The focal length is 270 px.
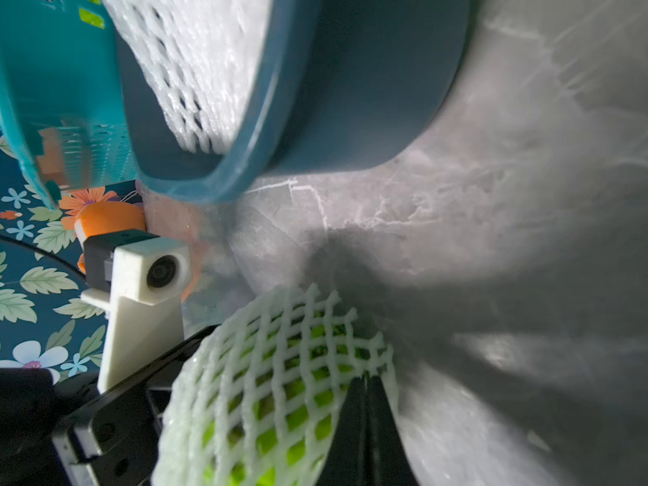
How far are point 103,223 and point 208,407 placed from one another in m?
0.566

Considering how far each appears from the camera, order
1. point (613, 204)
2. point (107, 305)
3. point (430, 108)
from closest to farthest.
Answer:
1. point (613, 204)
2. point (430, 108)
3. point (107, 305)

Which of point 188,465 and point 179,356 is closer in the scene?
point 188,465

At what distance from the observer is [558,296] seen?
0.068 metres

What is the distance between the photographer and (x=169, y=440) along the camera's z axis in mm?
109

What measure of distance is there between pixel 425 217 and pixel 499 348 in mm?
47

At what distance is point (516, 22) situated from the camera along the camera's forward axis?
67mm

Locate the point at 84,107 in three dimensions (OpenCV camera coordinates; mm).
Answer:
(-120, -64, 154)

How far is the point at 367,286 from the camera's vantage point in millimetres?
125

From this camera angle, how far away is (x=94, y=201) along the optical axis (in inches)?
24.11

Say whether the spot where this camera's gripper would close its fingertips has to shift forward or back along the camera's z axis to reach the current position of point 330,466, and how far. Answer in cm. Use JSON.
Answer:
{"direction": "back", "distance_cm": 3.5}

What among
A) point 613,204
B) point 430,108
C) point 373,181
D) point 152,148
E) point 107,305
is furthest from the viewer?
point 107,305

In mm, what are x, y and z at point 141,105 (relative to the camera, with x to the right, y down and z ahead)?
(-88, -63, 146)

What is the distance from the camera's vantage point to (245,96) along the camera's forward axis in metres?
0.098

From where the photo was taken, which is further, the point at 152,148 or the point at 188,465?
the point at 152,148

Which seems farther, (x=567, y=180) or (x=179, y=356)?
(x=179, y=356)

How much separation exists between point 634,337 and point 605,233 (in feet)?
0.080

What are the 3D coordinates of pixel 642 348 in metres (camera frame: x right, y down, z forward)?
(0.076, 0.024, 0.056)

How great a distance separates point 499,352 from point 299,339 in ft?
0.236

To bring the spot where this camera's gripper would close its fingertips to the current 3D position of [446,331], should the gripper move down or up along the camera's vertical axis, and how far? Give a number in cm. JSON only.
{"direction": "up", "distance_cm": 1.8}

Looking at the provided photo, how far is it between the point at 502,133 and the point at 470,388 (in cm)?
8.0

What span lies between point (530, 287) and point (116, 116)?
0.698 feet

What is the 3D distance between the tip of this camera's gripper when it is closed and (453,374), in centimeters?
3.5

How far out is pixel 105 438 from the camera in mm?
159

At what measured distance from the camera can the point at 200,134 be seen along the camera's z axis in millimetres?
138

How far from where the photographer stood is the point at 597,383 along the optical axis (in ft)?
0.208

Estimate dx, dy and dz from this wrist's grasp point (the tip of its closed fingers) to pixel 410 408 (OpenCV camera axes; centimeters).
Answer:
(2.4, 1.7, 1.9)
